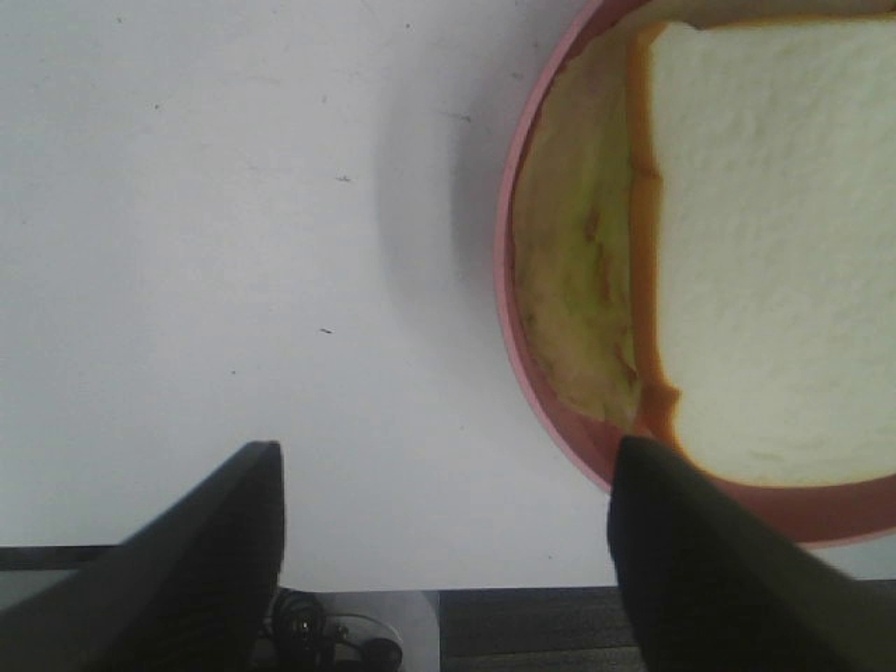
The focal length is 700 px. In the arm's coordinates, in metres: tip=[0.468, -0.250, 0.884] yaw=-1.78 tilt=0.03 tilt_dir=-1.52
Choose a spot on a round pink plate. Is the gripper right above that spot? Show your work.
Round pink plate: pixel (507, 296)
Where the gripper would land: (429, 269)
Error right in the picture ≈ 0.024 m
Error up in the picture ≈ 0.000 m
Picture right, in the arm's axes = (cos(yaw), sin(yaw)) = (cos(-1.78), sin(-1.78)) = (-0.208, -0.978)
Picture up, in the arm's axes = (-sin(yaw), cos(yaw)) = (0.978, -0.208)
Move = error right × picture right + error up × picture up = 0.024 × (-0.208, -0.978) + 0.000 × (0.978, -0.208) = (-0.005, -0.023) m
New position = tip + move = (0.468, -0.250) + (-0.005, -0.023) = (0.463, -0.273) m
Length of the move = √((-0.005)² + (-0.023)²) = 0.024 m
Lined up (within 0.02 m)? 0.024 ≥ 0.02, so no
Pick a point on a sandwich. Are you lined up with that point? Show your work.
Sandwich: pixel (770, 238)
Where the gripper would land: (429, 269)
Error right in the picture ≈ 0.090 m
Error up in the picture ≈ 0.024 m
Picture right, in the arm's axes = (cos(yaw), sin(yaw)) = (cos(-1.78), sin(-1.78)) = (-0.208, -0.978)
Picture up, in the arm's axes = (-sin(yaw), cos(yaw)) = (0.978, -0.208)
Move = error right × picture right + error up × picture up = 0.090 × (-0.208, -0.978) + 0.024 × (0.978, -0.208) = (0.005, -0.093) m
New position = tip + move = (0.468, -0.250) + (0.005, -0.093) = (0.473, -0.343) m
Length of the move = √(0.005² + (-0.093)²) = 0.093 m
Lined up (within 0.02 m)? 0.093 ≥ 0.02, so no
